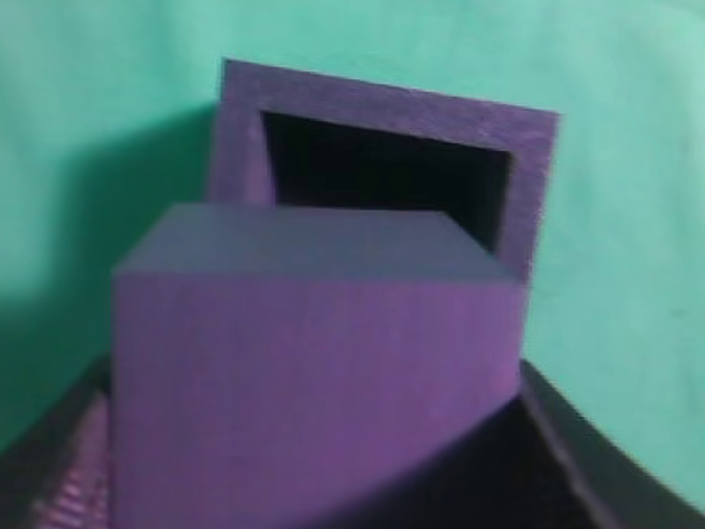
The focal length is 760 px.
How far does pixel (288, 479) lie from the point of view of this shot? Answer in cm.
Around 10.6 centimetres.
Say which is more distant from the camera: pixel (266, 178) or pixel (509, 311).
Pixel (266, 178).
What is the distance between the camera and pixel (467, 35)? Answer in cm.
Around 25.3 centimetres.
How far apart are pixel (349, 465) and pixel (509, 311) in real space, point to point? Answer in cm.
Around 3.0 centimetres.
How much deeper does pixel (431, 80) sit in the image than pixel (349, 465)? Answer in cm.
Around 14.9 centimetres.
